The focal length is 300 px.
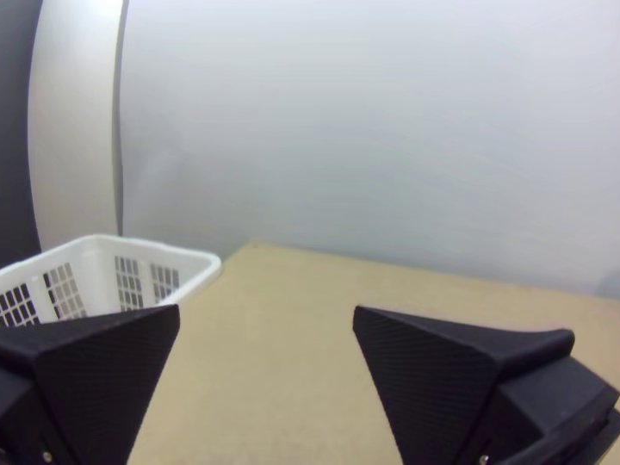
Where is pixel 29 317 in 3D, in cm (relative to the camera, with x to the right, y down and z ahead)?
(-54.8, 17.1, 37.3)

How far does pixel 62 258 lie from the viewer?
0.480m

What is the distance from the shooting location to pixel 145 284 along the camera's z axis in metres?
0.548

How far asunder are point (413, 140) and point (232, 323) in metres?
0.436

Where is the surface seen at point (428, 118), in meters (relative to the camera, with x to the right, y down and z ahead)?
(0.226, -0.209, 0.495)

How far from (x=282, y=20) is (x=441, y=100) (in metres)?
0.339

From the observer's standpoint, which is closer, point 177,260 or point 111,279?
point 177,260

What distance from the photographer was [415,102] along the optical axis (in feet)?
1.608

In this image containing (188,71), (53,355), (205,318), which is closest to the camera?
(53,355)

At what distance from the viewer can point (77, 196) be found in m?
0.703

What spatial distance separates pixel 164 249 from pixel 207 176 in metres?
0.180

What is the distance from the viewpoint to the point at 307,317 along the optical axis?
374 mm

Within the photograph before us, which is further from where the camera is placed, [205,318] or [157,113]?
[157,113]

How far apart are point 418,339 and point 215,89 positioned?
60.8 cm

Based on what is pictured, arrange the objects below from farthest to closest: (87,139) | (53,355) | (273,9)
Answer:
(87,139) → (273,9) → (53,355)

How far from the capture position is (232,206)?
0.602 m

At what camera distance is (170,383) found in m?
0.232

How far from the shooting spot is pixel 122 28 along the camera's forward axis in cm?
52.6

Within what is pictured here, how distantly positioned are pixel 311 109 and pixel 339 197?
0.175m

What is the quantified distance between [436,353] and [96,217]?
0.925 metres

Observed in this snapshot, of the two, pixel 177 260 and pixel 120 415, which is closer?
pixel 120 415

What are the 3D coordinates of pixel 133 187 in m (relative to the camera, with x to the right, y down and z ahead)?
(-0.443, -0.119, 0.650)

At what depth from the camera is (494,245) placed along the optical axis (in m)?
0.535
